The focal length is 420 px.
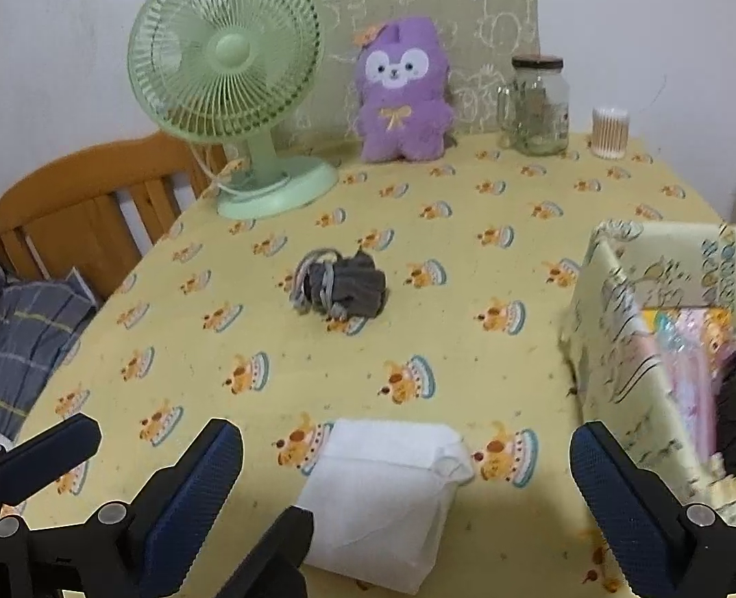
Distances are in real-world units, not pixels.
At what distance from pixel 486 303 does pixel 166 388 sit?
0.839 ft

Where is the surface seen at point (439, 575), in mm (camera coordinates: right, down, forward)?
(31, 130, 165)

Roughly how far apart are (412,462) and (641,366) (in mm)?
114

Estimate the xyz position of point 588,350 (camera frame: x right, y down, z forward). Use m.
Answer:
(0.113, 0.026, 0.196)

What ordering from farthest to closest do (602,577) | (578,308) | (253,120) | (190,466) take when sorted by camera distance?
(253,120) → (578,308) → (602,577) → (190,466)

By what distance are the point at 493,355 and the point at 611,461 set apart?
0.620 feet

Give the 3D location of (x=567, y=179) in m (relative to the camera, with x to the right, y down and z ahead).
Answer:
(0.240, -0.149, 0.461)

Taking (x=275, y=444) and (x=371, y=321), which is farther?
(x=371, y=321)

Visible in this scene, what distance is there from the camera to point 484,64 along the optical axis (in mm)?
567

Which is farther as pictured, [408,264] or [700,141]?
[700,141]

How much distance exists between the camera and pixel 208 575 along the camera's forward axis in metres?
0.179

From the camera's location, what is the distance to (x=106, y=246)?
33.53 inches

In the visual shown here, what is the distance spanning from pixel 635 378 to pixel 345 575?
157 mm

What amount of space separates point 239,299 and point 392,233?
161 mm

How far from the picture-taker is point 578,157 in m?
0.522

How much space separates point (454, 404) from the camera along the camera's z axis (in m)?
0.245

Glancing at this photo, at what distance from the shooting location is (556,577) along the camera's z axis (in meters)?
0.150

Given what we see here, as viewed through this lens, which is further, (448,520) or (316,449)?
(316,449)

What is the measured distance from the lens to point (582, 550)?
0.156m

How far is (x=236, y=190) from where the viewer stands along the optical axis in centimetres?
52.9

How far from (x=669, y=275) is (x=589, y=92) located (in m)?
0.523

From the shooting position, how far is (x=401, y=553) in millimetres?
159

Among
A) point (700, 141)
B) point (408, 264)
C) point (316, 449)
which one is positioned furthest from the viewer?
point (700, 141)
